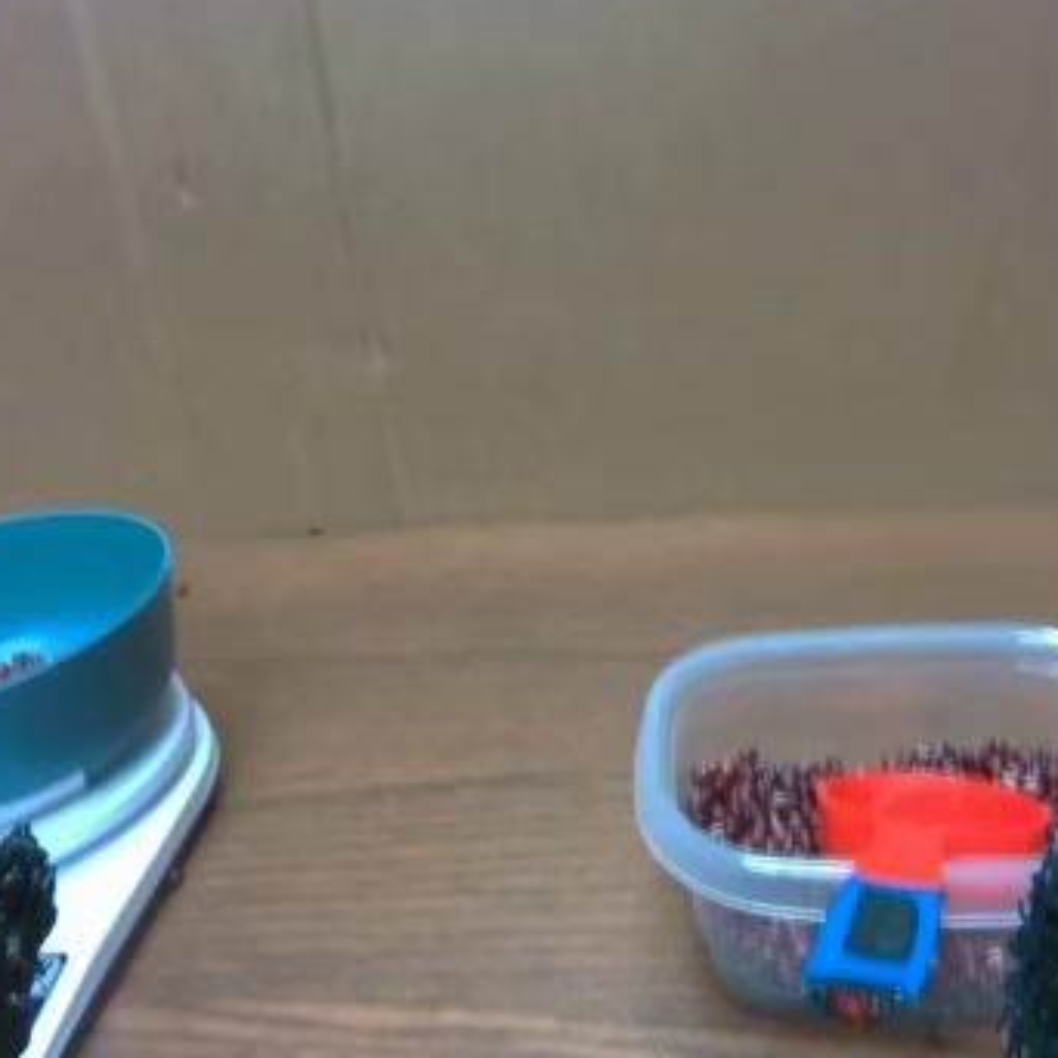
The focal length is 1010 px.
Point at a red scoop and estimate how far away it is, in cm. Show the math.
Pixel: (929, 830)
Endpoints: (824, 829), (1050, 829)
Apparent size = 1050 - 824 = 226 px
Actual size ≈ 6.1 cm
Depth = focal length * actual size / apparent size = 1010 * 6.1 / 226 = 27.3 cm
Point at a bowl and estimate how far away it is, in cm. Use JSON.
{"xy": [35, 583], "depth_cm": 45.5}
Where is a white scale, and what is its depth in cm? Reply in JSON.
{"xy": [116, 830], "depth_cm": 36.7}
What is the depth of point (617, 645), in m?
0.50
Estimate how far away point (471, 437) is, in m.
0.63
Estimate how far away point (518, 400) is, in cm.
61.5
